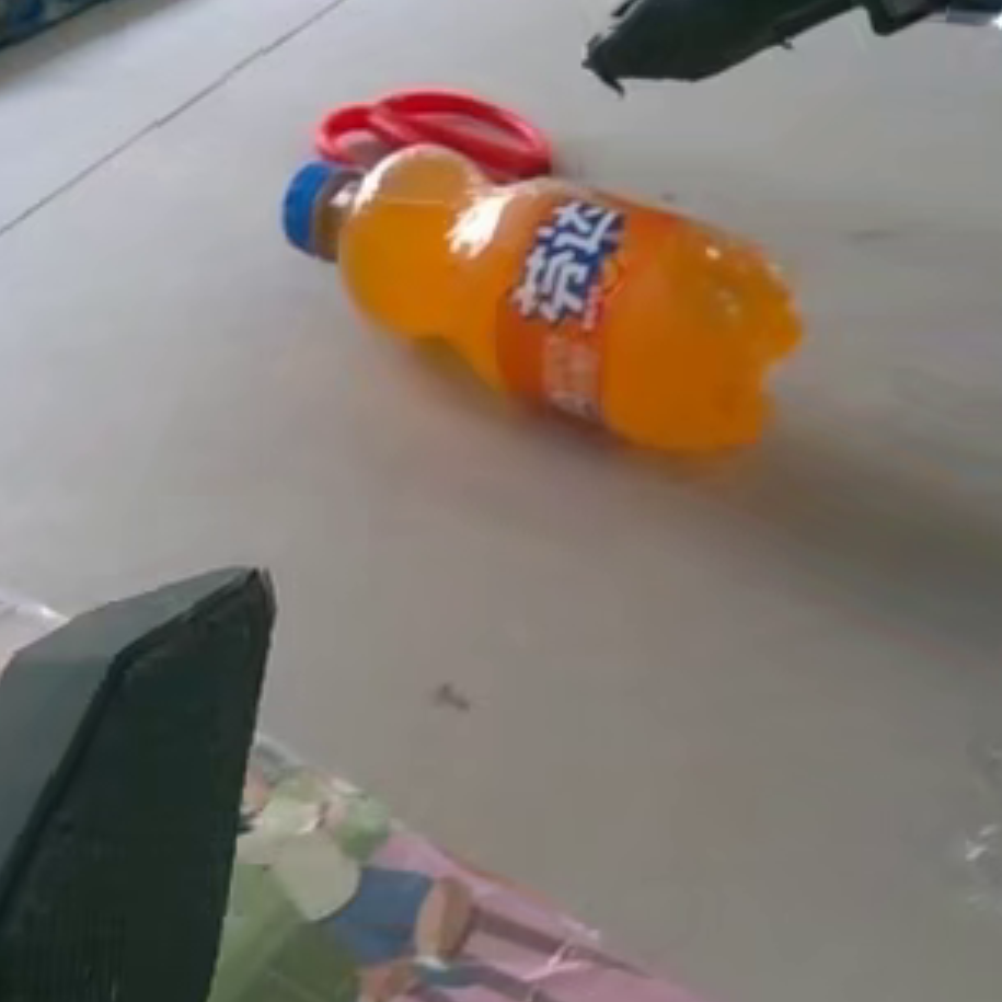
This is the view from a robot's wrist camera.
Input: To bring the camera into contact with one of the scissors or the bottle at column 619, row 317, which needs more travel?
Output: the scissors
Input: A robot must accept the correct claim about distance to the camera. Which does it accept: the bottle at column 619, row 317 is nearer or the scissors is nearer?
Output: the bottle is nearer
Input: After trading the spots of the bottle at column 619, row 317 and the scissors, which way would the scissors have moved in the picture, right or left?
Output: right
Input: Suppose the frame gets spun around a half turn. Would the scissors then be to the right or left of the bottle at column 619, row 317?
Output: right
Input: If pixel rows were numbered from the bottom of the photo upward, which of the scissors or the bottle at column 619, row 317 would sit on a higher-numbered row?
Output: the scissors
